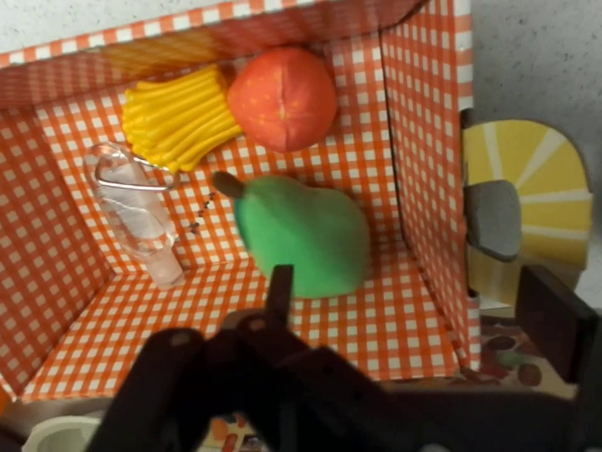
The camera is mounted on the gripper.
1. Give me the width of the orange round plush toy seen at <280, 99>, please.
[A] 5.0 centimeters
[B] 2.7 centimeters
A
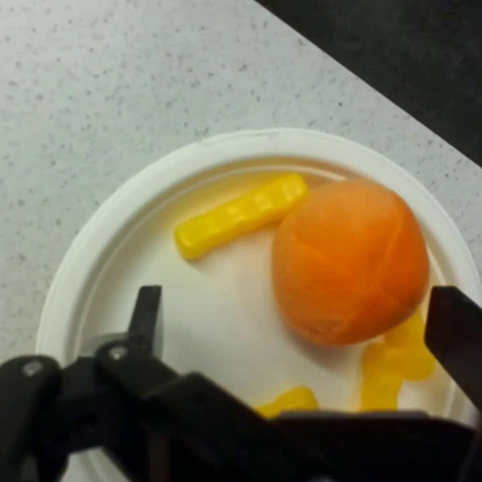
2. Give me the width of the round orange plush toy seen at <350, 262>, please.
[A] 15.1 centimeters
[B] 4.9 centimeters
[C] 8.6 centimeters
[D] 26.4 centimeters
B
